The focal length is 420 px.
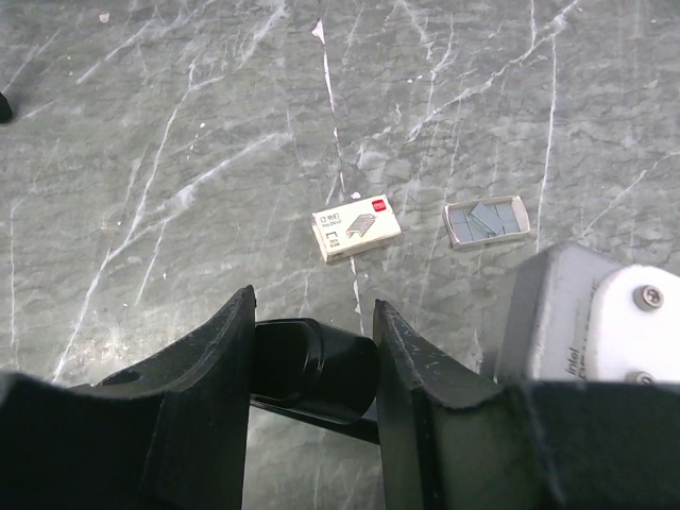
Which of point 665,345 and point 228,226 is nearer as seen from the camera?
point 665,345

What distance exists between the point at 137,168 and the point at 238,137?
75 millimetres

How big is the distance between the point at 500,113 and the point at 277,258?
0.737ft

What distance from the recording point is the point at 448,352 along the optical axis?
10.74 inches

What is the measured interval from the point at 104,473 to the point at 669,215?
1.341 feet

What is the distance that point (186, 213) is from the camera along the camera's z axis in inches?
11.32

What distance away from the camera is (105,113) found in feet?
1.012

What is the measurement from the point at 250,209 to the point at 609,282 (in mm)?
239

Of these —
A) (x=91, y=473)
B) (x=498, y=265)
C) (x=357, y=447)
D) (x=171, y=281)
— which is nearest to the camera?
(x=91, y=473)

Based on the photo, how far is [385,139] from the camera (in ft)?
1.067

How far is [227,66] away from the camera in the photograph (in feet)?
1.099

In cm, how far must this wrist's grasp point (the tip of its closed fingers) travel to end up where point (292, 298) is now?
12.8

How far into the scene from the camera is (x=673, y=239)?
32.1cm

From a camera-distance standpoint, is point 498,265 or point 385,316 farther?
point 498,265

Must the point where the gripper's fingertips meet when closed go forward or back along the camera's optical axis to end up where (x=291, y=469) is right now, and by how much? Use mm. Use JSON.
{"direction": "forward", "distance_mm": 91}

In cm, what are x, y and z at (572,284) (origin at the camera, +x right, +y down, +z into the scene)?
(5.4, 0.6, 9.5)

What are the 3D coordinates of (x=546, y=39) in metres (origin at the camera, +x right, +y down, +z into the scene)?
(0.194, -0.203, 0.383)

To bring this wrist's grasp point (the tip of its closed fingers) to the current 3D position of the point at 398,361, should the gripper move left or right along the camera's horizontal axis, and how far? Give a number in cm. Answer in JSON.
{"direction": "right", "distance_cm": 1.9}

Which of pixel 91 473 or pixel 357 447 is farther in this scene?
pixel 357 447

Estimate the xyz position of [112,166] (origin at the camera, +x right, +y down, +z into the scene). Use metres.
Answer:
(-0.161, -0.065, 0.294)

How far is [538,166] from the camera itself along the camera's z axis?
0.332 metres

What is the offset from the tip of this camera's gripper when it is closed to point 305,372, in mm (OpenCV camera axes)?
(-4, 16, -26)

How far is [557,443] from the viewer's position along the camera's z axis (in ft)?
0.112

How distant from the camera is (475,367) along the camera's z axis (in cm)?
27.1

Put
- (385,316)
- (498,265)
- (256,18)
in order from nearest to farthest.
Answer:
(385,316) < (498,265) < (256,18)

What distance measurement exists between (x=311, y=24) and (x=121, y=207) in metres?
0.223

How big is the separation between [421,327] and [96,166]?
0.831ft
